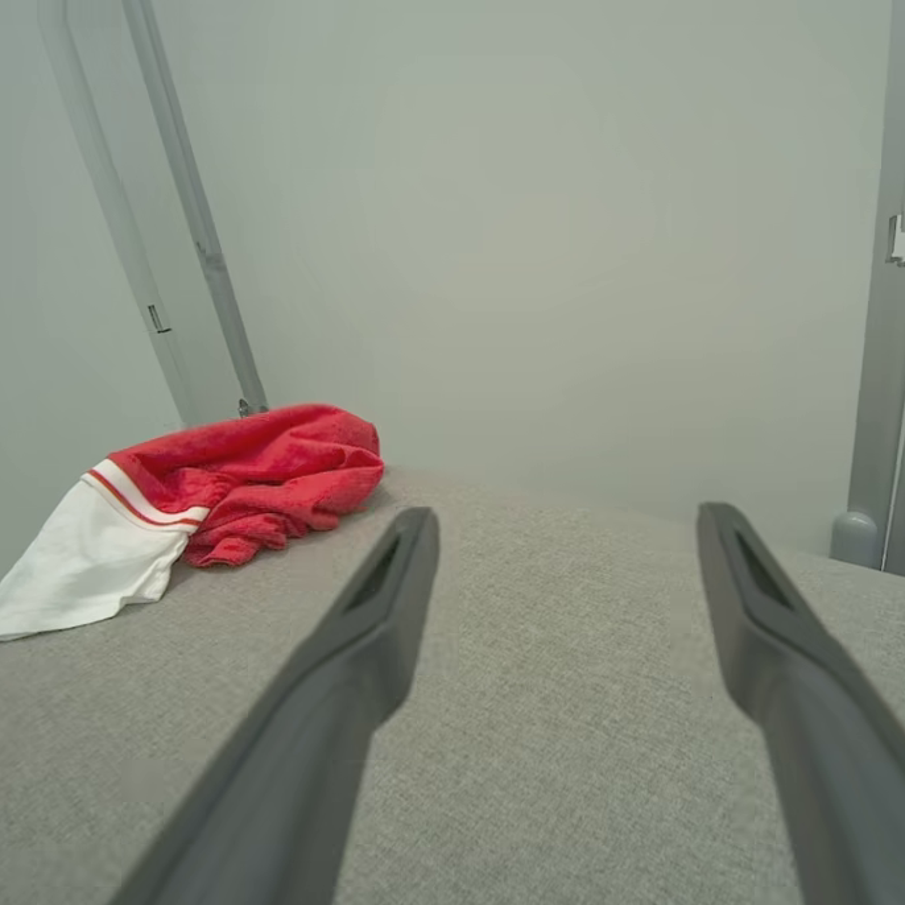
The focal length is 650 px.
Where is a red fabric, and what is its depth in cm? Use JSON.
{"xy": [282, 470], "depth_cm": 43.5}
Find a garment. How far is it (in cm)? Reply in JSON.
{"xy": [230, 486], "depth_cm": 42.2}
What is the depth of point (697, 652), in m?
0.279
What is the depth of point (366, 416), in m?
1.014
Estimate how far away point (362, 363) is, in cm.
97.2
